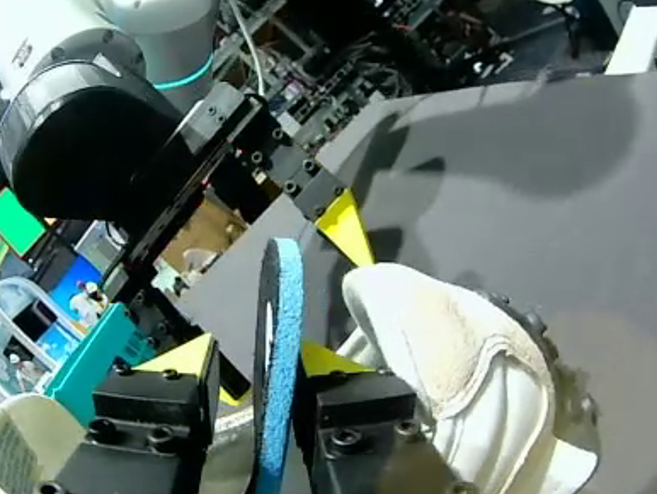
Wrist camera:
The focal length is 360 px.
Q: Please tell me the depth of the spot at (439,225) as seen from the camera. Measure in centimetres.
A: 30.2 cm
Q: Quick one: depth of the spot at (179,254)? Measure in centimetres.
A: 290.1 cm
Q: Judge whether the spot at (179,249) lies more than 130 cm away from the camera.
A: yes
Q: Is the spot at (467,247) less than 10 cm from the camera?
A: no
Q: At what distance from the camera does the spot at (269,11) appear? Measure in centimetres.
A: 184.1 cm
